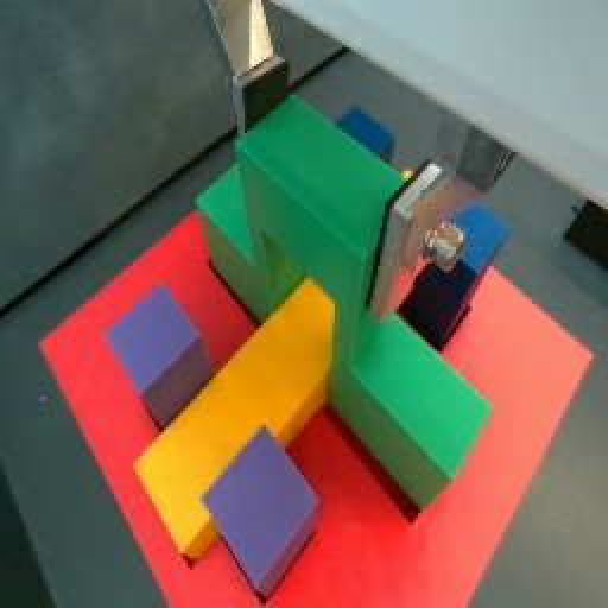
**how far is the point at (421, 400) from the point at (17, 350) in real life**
28.9cm

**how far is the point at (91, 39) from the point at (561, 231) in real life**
41.3cm

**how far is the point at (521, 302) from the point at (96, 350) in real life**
25.7cm

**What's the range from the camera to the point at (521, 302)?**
22.8cm

